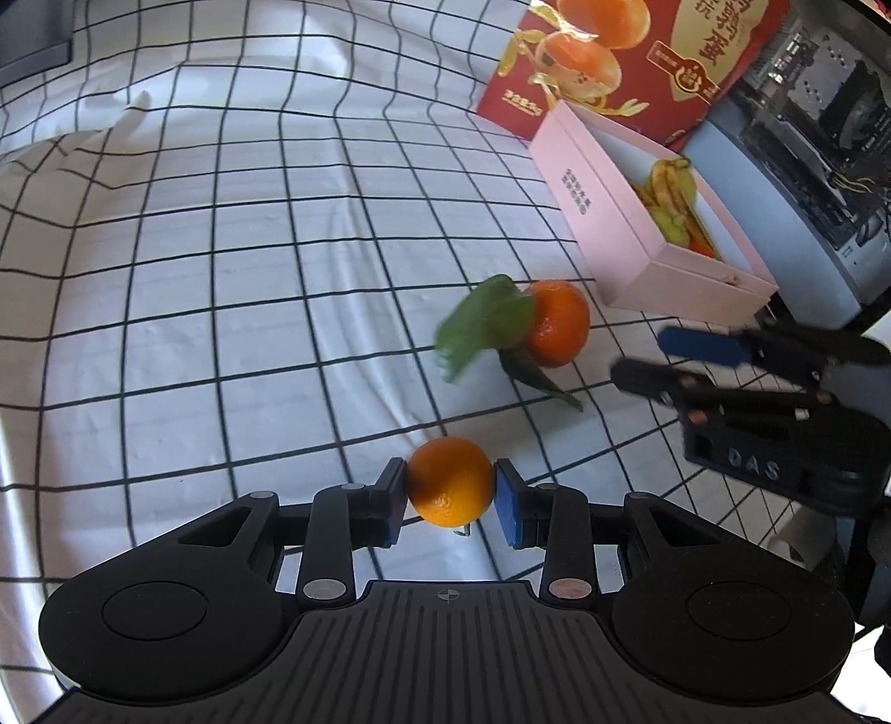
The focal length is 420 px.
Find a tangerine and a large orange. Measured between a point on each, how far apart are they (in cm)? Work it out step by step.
Tangerine: pixel (586, 71), depth ≈ 30.4 cm
Large orange: pixel (558, 335), depth ≈ 19.8 cm
Gap in the image plane ≈ 27.6 cm
Depth gap = 30.4 − 19.8 = 10.6 cm
Straight-line distance = √(gap in the image plane² + depth gap²) = √(27.6² + 10.6²) = 29.6 cm
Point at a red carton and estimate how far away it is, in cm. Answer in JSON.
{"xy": [645, 64], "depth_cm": 29.0}
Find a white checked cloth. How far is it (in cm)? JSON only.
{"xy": [249, 204], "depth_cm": 21.6}
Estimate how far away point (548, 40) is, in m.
0.291
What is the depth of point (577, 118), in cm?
29.4
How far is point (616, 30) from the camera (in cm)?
26.5
